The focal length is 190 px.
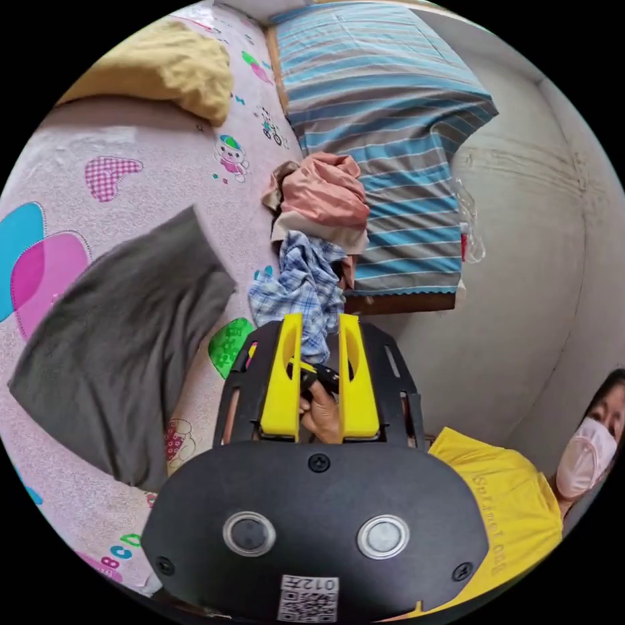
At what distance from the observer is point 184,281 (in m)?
0.265

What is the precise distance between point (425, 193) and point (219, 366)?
100.7 centimetres

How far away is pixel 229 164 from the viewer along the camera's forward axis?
0.370 meters

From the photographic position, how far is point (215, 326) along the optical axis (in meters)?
0.350

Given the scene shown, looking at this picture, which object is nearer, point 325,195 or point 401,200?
point 325,195

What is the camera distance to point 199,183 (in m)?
0.301

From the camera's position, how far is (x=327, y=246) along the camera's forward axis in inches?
23.82

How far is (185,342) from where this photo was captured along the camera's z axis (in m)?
0.261

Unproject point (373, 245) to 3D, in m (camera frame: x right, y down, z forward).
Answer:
(0.295, -0.328, 0.860)

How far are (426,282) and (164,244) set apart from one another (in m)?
1.011

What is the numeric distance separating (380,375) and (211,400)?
354mm

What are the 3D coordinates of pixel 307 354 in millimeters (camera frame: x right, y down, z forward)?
(-12, 106, 476)

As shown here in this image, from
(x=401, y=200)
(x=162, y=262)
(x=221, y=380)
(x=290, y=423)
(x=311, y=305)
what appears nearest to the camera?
(x=290, y=423)

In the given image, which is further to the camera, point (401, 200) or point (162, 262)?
point (401, 200)

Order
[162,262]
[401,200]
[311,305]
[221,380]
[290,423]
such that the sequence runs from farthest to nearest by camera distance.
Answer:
[401,200] > [311,305] > [221,380] > [162,262] > [290,423]

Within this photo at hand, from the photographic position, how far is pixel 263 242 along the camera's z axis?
50.1 centimetres

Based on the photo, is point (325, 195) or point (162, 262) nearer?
point (162, 262)

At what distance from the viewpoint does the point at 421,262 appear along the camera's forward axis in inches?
32.02

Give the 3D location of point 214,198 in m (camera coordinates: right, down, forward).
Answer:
(-0.215, -0.252, 0.341)

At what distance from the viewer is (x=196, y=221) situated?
10.69 inches

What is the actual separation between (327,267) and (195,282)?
389mm

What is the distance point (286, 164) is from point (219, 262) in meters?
0.411

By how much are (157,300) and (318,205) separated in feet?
1.549
